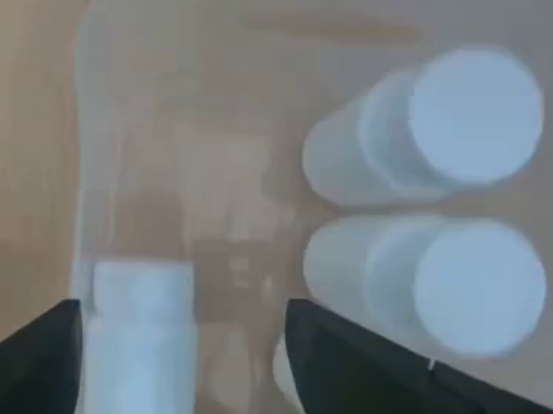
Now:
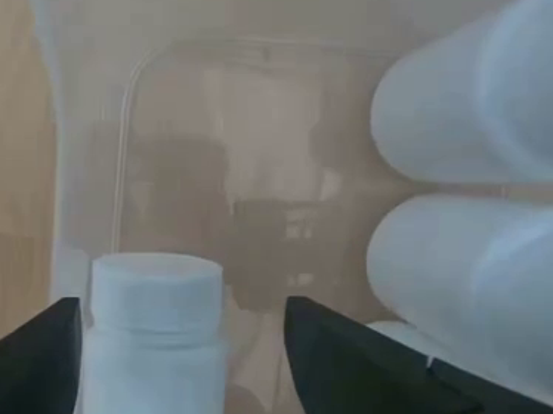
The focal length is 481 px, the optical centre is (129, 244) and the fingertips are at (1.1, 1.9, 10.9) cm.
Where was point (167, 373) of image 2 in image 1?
[157, 347]
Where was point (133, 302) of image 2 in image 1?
[129, 289]
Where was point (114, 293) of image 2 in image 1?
[114, 284]
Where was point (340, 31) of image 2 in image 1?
[279, 97]
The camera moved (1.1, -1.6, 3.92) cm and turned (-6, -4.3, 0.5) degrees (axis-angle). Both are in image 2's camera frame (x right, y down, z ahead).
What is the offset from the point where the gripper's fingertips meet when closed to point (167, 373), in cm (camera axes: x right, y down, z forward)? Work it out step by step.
In image 1: (157, 347)
Lens distortion: small
Corrected for the turn = (157, 347) rotated by (6, 4.3, -0.5) degrees = (193, 295)
Parallax in y = 295 - 373 = -78 px
Pixels from centre = 295 - 244 = 51 px
Depth = (focal length × move down - pixels from centre × move ahead) / parallax = (481 × (-1.6) - 51 × 3.92) / (-78) = (-769.6 - 199.92) / (-78) = -969.52 / (-78) = 12.4 cm
Right of the camera = (x - centre x) × depth / focal length = (167 - 129) × 12.4 / 481 = 1.0 cm
Down from the camera = (y - centre y) × depth / focal length = (373 - 244) × 12.4 / 481 = 3.3 cm
From the fingertips = (right, down, depth) - fingertips = (1.0, 3.3, 12.4) - (1.1, 1.9, 10.9) = (-0.1, 1.4, 1.5) cm
Is that point where the fingertips would close? no
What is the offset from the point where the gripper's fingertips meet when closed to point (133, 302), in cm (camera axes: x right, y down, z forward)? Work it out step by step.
In image 1: (129, 289)
Lens distortion: small
Corrected for the turn = (129, 289) rotated by (6, 4.3, -0.5) degrees = (165, 238)
Parallax in y = 238 - 302 = -64 px
Pixels from centre = 238 - 244 = -6 px
Depth = (focal length × move down - pixels from centre × move ahead) / parallax = (481 × (-1.6) - (-6) × 3.92) / (-64) = (-769.6 - (-23.52)) / (-64) = -746.08 / (-64) = 11.7 cm
Right of the camera = (x - centre x) × depth / focal length = (133 - 129) × 11.7 / 481 = 0.1 cm
Down from the camera = (y - centre y) × depth / focal length = (302 - 244) × 11.7 / 481 = 1.4 cm
From the fingertips = (right, down, depth) - fingertips = (0.1, 1.4, 11.7) - (1.1, 1.9, 10.9) = (-1.0, -0.5, 0.8) cm
Is that point where the fingertips would close? maybe
